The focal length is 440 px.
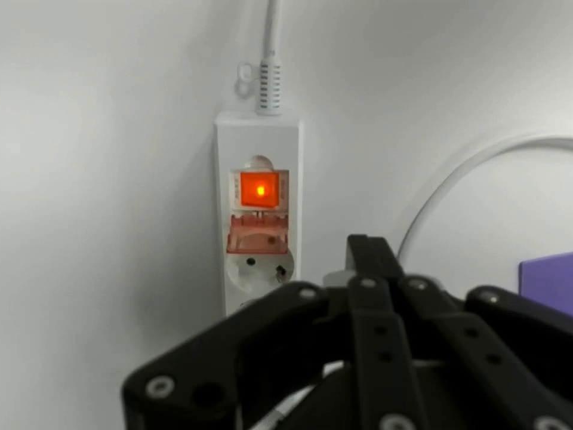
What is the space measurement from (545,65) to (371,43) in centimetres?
10.6

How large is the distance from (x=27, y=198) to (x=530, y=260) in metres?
0.345

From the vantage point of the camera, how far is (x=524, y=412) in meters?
0.072

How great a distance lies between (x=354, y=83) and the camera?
0.267 meters

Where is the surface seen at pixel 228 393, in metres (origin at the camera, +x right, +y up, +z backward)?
(-0.011, -0.035, -0.086)

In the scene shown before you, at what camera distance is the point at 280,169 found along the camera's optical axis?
245 millimetres

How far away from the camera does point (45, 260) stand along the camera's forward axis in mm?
306

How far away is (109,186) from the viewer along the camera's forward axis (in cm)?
28.8

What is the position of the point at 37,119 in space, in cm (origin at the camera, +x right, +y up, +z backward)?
(-15.4, 5.9, -27.4)

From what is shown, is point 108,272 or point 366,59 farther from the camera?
point 108,272

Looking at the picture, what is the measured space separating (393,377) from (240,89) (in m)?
0.220

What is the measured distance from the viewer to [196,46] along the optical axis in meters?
0.260

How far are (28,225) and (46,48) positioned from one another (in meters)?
0.116

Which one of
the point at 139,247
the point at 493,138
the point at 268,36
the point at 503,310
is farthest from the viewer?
the point at 139,247

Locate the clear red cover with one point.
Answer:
[258,235]

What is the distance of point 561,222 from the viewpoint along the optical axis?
0.296 meters

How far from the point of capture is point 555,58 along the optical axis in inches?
10.31

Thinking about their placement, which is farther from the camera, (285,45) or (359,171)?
(359,171)
